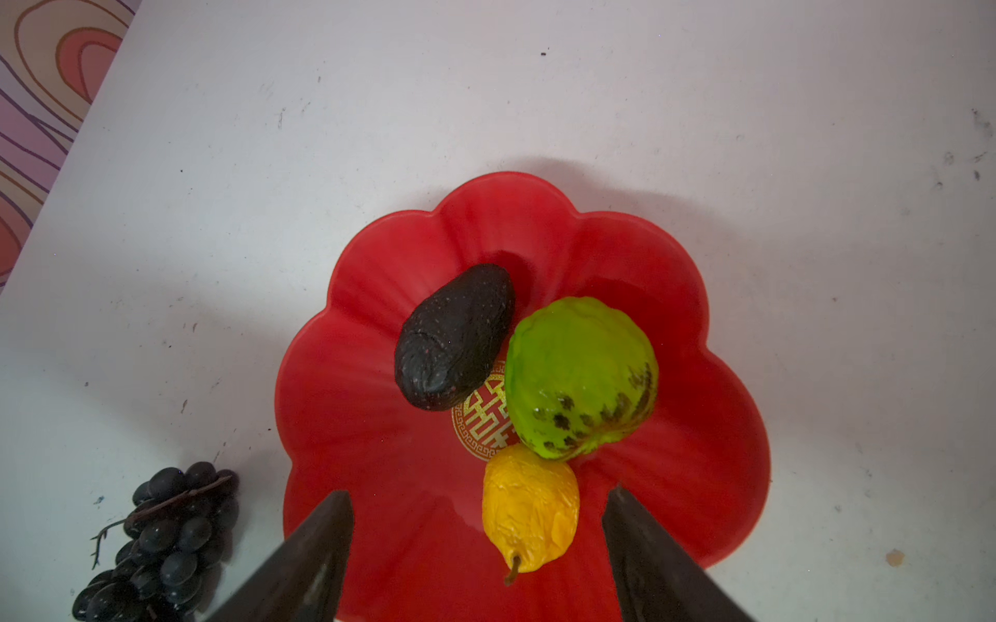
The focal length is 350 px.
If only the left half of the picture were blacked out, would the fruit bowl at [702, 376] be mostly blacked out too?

no

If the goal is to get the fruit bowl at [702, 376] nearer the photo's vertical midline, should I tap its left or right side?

right

